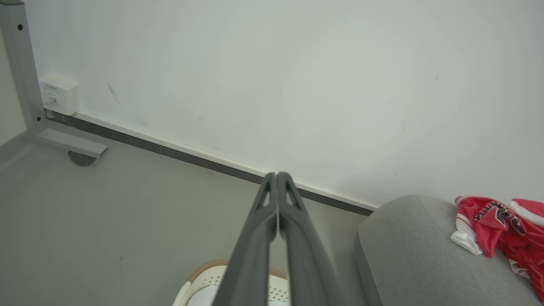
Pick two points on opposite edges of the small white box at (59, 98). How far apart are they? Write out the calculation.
Actual size ≈ 11.0 cm
Endpoints: (58, 75), (61, 113)
Apparent size = √((61 − 58)² + (113 − 75)²) = 38 px
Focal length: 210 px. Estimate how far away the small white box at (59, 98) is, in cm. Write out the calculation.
Distance = focal length × actual size ÷ apparent size = 210 × 11.0 ÷ 38 = 60.8 cm
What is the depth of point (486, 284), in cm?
38.2
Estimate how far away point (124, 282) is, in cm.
43.2
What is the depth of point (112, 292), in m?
0.411
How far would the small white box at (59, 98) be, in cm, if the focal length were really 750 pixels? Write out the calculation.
Distance = focal length × actual size ÷ apparent size = 750 × 11.0 ÷ 38 = 217.1 cm
